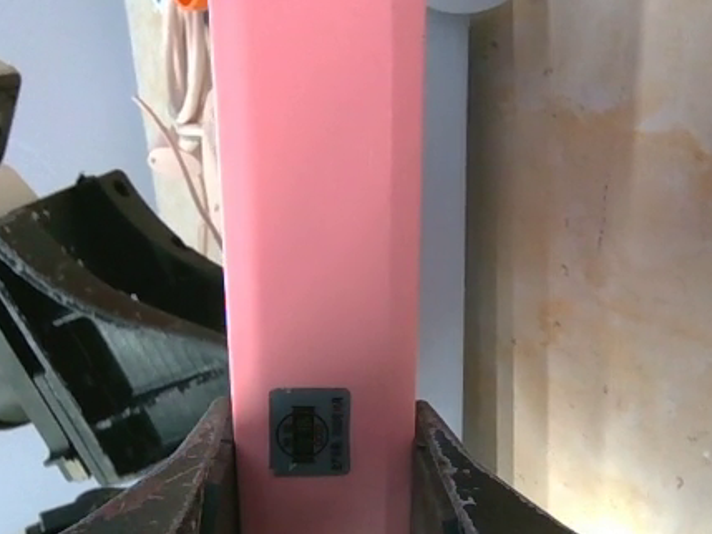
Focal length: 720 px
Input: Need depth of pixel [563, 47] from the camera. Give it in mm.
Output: Approx. 165 millimeters
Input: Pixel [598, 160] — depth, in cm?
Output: Approx. 16.1 centimeters
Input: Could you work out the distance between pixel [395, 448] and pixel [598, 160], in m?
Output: Approx. 0.083 meters
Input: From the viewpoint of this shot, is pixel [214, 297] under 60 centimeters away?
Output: Yes
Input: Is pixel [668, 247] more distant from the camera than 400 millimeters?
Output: No
